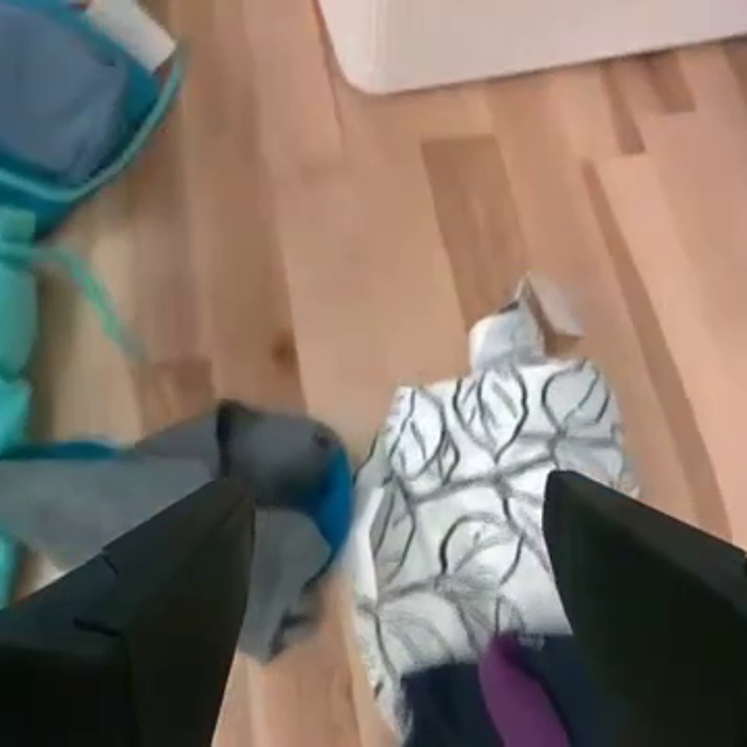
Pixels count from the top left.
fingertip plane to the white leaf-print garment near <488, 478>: 6.1 in.
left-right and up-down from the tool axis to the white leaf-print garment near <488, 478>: Right: 2.0 in, down: 3.1 in.
